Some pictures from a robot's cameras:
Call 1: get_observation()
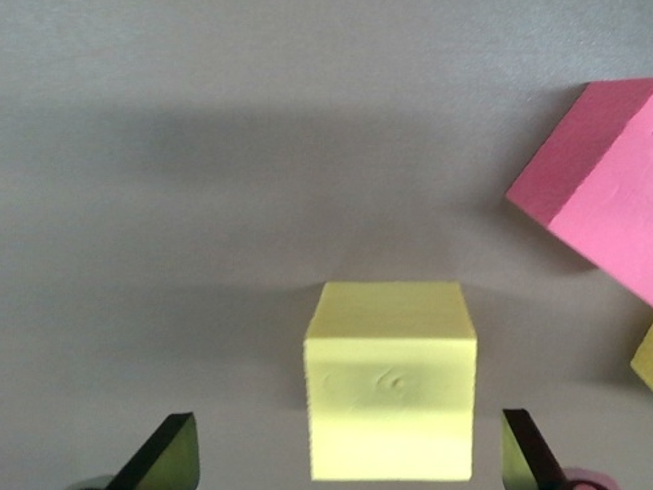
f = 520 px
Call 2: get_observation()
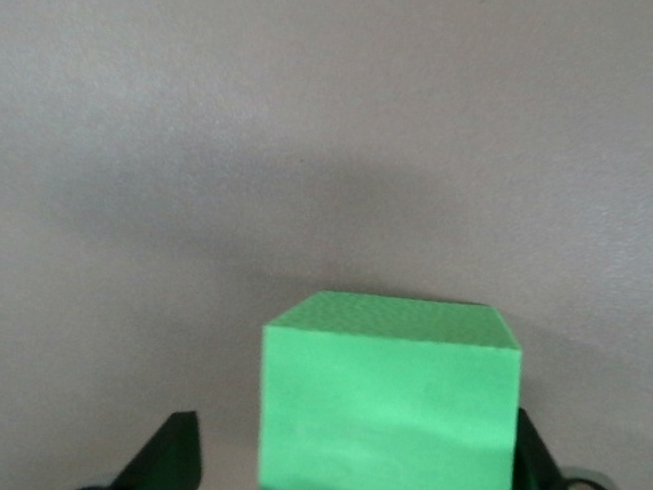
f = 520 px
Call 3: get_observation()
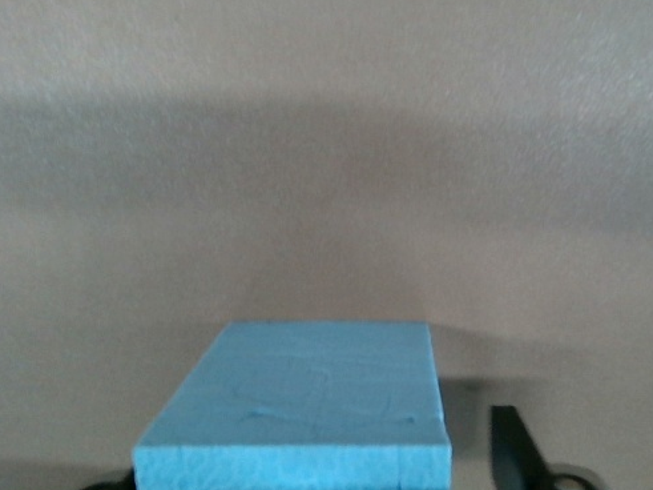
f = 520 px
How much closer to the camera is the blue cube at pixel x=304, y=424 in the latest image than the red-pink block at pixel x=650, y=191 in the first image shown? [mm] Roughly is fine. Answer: 66 millimetres
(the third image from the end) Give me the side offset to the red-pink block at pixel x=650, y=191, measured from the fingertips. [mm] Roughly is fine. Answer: right 97 millimetres
